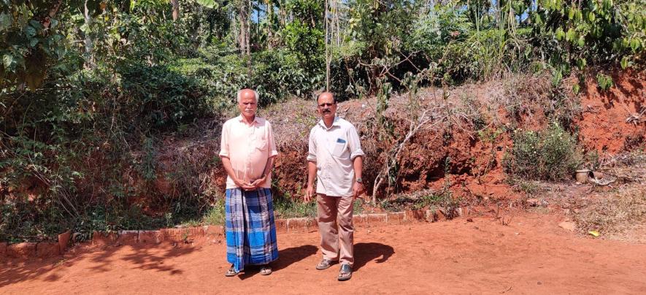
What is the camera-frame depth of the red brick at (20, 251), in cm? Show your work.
Edges: (7, 251), (35, 249)
Actual size across the line of sight ≈ 31.5 cm
Size in pixels = √((35 − 7)² + (251 − 249)²) = 28 px
Focal length ≈ 450 px
Distance from the camera = focal length × actual size ÷ size in pixels = 450 × 31.5 ÷ 28 = 506.2 cm
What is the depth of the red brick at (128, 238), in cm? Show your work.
Edges: (119, 237), (138, 237)
Actual size across the line of sight ≈ 22.7 cm
Size in pixels = 138 − 119 = 19 px
Distance from the camera = focal length × actual size ÷ size in pixels = 450 × 22.7 ÷ 19 = 537.6 cm
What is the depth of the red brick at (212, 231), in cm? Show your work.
Edges: (203, 230), (224, 231)
Actual size across the line of sight ≈ 25.0 cm
Size in pixels = √((224 − 203)² + (231 − 230)²) = 21 px
Distance from the camera = focal length × actual size ÷ size in pixels = 450 × 25.0 ÷ 21 = 535.7 cm
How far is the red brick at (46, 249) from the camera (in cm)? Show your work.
Edges: (36, 250), (59, 250)
Actual size across the line of sight ≈ 25.4 cm
Size in pixels = 59 − 36 = 23 px
Distance from the camera = focal length × actual size ÷ size in pixels = 450 × 25.4 ÷ 23 = 497.0 cm
